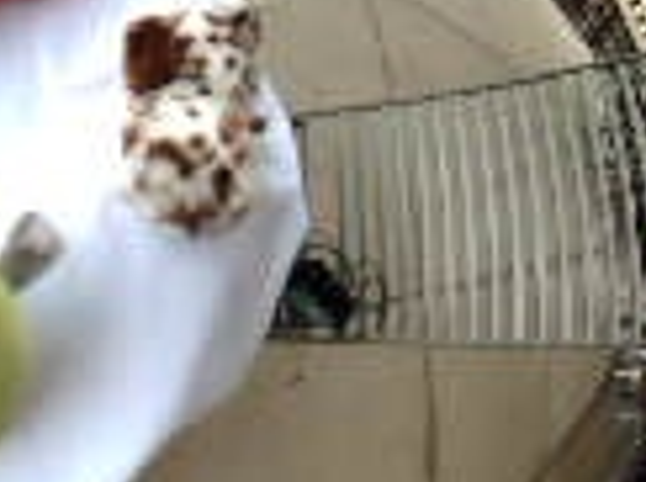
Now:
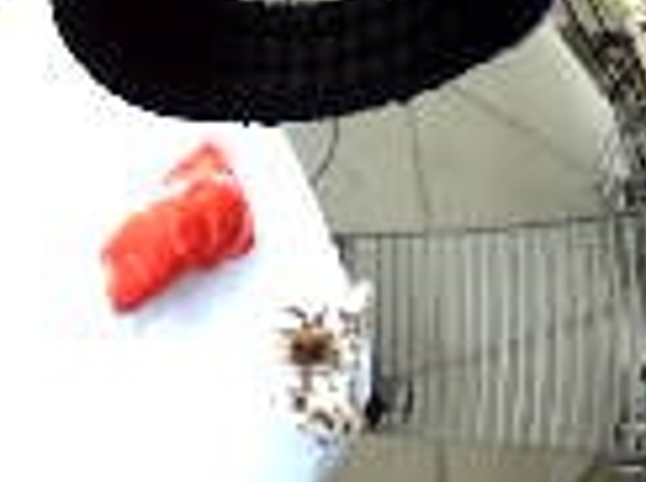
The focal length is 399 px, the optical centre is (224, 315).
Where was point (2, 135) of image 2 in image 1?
out of view
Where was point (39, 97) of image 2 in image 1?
out of view
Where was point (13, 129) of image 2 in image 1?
out of view
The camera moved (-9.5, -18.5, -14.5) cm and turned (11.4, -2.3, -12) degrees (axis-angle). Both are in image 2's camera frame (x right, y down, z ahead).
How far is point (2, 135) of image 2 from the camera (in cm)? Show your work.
Match in image 1: out of view, so can't triangulate
Depth ≈ 29.3 cm
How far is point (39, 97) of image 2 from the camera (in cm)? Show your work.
Match in image 1: out of view, so can't triangulate
Depth ≈ 30.4 cm
